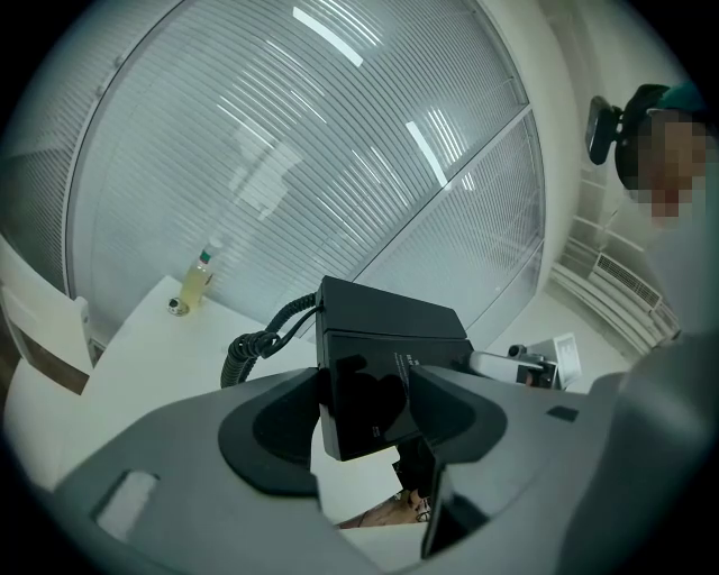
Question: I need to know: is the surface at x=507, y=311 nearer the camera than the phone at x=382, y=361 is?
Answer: nope

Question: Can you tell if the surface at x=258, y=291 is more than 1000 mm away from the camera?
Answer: nope

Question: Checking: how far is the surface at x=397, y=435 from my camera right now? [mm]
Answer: 92 mm

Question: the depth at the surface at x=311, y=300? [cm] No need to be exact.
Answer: 13 cm

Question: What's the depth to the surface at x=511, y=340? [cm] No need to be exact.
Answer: 166 cm

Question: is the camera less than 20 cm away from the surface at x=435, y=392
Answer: yep

